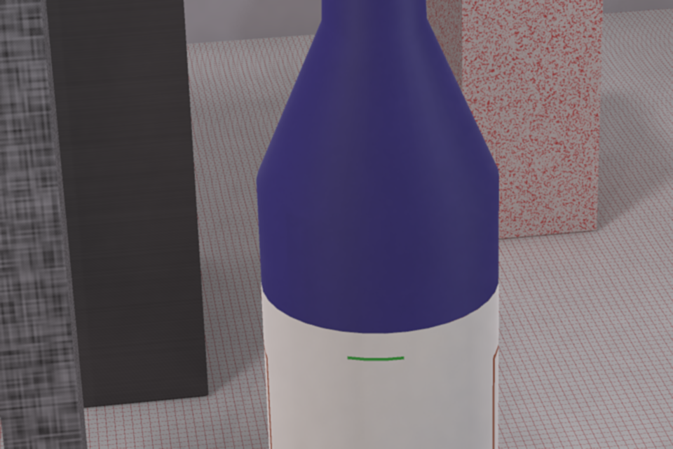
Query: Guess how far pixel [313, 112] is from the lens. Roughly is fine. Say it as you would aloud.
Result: sixty-one centimetres
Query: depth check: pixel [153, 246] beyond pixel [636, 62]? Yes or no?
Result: no
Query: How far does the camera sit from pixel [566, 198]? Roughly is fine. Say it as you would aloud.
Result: two hundred ninety centimetres
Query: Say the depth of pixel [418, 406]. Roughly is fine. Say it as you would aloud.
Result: sixty-three centimetres
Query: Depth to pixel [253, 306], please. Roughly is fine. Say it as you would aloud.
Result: two hundred seventy-four centimetres
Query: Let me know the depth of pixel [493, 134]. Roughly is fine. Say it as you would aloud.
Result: two hundred eighty-four centimetres
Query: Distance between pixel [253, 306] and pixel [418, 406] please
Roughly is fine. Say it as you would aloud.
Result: two hundred twelve centimetres
